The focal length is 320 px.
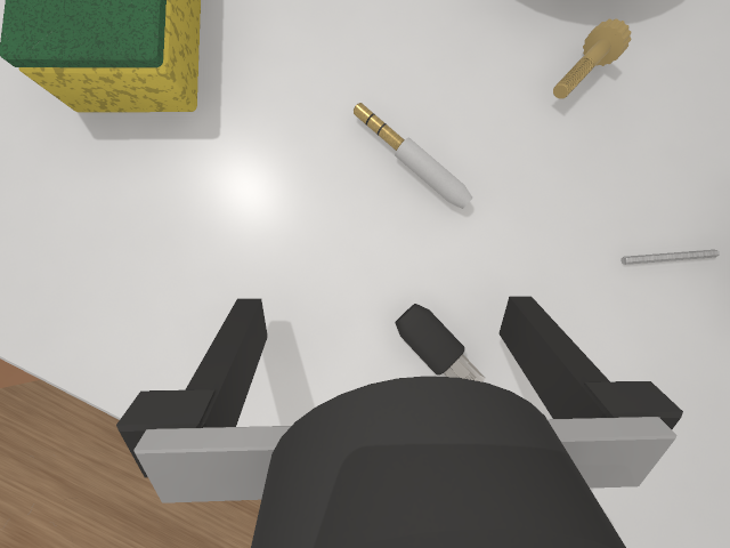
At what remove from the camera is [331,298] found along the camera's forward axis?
0.15m

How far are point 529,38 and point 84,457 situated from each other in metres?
0.49

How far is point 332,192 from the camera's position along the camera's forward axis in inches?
6.12

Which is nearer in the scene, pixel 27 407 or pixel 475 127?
pixel 475 127

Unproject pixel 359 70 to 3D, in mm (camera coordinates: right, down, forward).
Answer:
(-3, -105, 164)

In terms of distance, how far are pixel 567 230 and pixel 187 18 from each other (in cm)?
20.9

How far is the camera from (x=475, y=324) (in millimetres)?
150

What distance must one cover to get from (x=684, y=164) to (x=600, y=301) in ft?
0.29

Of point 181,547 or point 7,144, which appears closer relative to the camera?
point 7,144

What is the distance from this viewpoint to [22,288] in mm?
144

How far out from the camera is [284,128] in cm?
15.8

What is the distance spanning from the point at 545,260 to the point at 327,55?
0.499 feet

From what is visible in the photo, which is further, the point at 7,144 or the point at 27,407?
the point at 27,407

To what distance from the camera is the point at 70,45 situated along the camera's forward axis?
0.12 meters

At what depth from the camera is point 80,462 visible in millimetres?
298

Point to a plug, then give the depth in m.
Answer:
[435, 344], 0.137 m

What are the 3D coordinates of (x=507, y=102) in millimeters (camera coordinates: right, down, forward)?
(74, -90, 165)

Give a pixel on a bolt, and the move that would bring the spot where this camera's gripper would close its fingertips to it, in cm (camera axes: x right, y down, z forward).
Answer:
[601, 46], offset (10.8, -12.9, 2.1)

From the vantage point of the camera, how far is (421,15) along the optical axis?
0.556 ft
